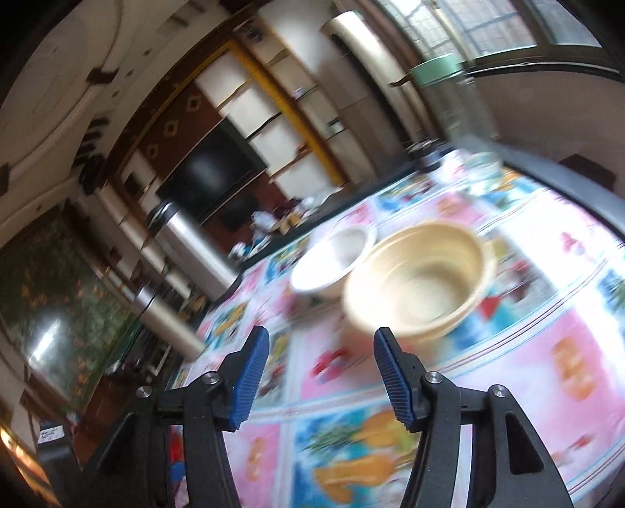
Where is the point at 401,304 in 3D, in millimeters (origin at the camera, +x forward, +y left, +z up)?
(248, -89, -39)

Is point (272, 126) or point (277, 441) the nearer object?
point (277, 441)

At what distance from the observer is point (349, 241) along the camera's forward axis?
0.356 meters

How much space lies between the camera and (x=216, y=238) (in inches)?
106.31

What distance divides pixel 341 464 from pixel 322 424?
4.7 centimetres

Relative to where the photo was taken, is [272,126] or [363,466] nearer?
[363,466]

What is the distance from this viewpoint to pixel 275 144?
212.2 cm

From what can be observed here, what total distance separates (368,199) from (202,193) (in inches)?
91.26

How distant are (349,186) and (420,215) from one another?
191.6cm

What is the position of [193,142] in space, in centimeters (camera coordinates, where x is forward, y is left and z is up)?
(202.7, 132.0, 133.3)

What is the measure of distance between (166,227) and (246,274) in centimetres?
25.5

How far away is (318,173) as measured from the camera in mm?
2291

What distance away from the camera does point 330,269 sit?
0.366 meters

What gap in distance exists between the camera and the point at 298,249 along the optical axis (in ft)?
1.798

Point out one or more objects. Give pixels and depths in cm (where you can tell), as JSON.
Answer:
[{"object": "dark television", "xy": [213, 172], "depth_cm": 215.0}, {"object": "refrigerator", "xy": [351, 70]}]

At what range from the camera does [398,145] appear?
191.5 centimetres

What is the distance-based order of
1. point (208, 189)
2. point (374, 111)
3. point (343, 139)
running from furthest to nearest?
point (208, 189) → point (343, 139) → point (374, 111)

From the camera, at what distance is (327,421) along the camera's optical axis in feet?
0.625
